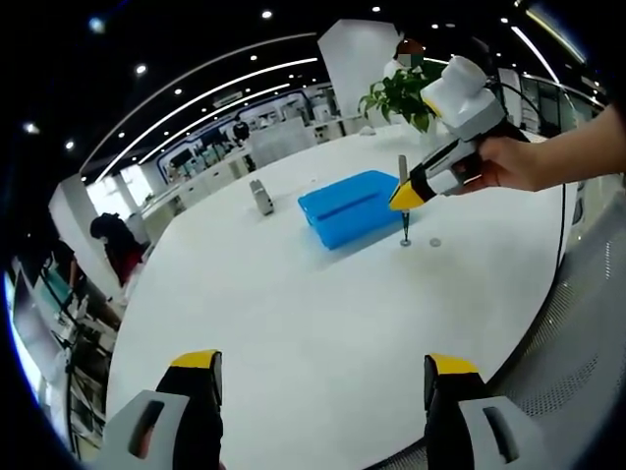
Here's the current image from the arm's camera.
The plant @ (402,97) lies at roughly 540 mm from the camera.
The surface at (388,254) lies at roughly 267 mm from the camera.
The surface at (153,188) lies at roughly 4233 mm from the camera.
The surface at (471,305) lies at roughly 163 mm from the camera.
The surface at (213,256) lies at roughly 431 mm from the camera.
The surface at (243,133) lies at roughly 4417 mm from the camera.
